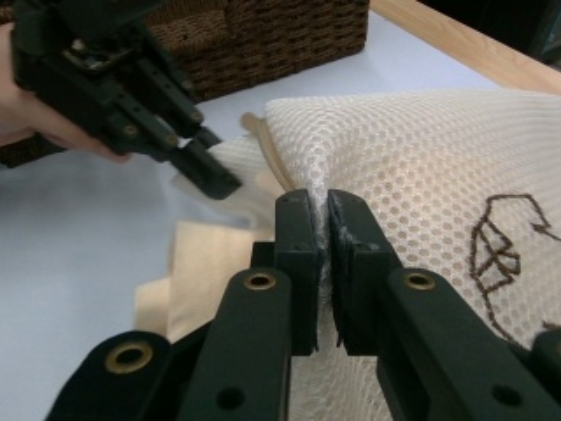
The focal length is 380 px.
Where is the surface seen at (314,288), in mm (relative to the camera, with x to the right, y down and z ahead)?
(7, 17, 81)

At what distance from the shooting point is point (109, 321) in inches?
9.31

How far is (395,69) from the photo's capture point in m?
0.39

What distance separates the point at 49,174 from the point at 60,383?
19.4cm

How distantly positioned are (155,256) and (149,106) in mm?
100

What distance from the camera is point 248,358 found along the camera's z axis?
0.05 meters

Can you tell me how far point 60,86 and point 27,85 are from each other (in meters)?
0.02

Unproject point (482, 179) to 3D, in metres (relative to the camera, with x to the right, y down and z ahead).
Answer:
(0.098, -0.015, 0.181)

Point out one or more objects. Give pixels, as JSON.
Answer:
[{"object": "mesh bag", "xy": [451, 158]}]

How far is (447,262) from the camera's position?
0.16 meters

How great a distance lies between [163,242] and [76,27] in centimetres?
14.1

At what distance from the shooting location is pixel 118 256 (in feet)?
0.88

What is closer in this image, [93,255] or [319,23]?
[93,255]

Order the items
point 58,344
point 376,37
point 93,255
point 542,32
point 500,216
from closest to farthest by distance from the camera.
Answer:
point 500,216 → point 58,344 → point 93,255 → point 376,37 → point 542,32

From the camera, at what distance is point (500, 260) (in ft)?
0.55

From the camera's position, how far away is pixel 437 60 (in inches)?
15.42

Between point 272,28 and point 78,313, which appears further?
point 272,28

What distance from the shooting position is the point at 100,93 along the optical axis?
19.6 cm
